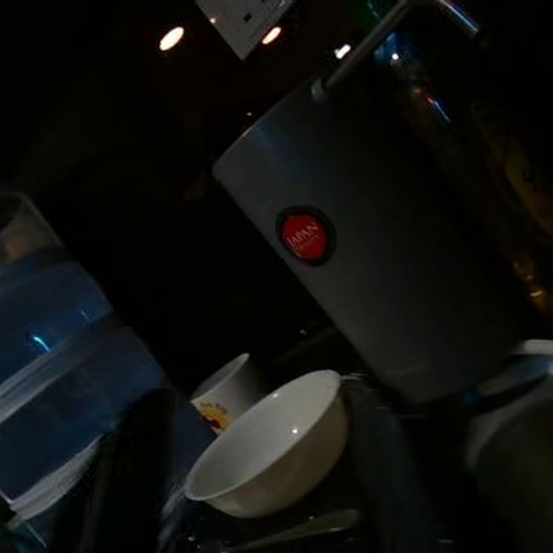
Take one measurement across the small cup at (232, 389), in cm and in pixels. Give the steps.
Actual size: about 8.1 cm
Opposite edges: (201, 416), (256, 370)
Size in pixels = sqrt((256 - 201)^2 + (416 - 370)^2) = 72 px
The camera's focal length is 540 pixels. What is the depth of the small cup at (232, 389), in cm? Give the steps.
Distance from the camera = focal length * actual size / size in pixels = 540 * 8.1 / 72 = 60.8 cm
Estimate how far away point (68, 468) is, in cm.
57.5
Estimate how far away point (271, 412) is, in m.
0.526
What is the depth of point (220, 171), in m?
0.428
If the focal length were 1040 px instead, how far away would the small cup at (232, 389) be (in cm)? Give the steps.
Distance from the camera = focal length * actual size / size in pixels = 1040 * 8.1 / 72 = 117.0 cm
